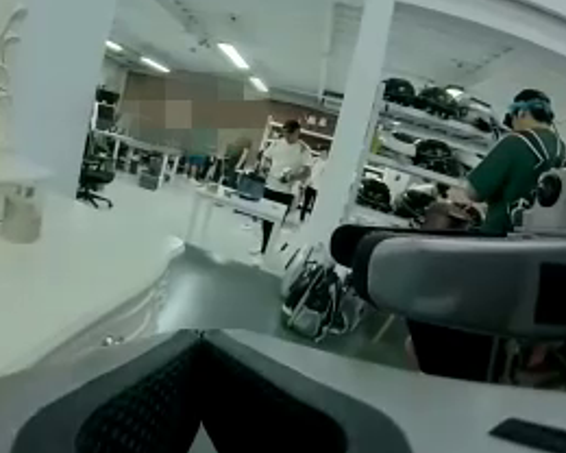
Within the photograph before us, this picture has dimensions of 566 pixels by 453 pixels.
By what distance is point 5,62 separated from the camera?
43.1cm

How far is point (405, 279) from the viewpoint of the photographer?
0.357 feet

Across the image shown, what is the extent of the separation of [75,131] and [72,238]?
44.8 centimetres

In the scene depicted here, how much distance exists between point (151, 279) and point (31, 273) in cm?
19.4

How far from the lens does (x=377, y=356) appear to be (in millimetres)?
2008

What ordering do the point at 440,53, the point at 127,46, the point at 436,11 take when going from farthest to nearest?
the point at 127,46 > the point at 440,53 > the point at 436,11

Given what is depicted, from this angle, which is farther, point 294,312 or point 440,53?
point 440,53

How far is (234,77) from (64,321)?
480.3cm

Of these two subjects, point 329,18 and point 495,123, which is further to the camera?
point 329,18

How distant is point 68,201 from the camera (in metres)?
0.68

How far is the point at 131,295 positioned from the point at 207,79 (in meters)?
4.71

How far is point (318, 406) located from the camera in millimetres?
72

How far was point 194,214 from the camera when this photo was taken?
9.994ft

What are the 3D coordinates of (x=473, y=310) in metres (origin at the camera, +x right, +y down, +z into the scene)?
(0.061, 0.027, 0.105)

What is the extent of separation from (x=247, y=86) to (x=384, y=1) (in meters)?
2.71

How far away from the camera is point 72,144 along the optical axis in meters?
0.79

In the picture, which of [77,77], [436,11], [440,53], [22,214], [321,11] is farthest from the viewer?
[440,53]

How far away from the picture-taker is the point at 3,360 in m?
0.23

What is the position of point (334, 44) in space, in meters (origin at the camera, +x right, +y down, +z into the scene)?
(0.727, -2.214, 3.792)

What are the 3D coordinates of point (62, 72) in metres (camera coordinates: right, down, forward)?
(-0.543, -0.383, 0.639)

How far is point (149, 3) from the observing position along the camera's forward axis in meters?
3.06

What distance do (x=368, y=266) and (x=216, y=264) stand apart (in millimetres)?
2668
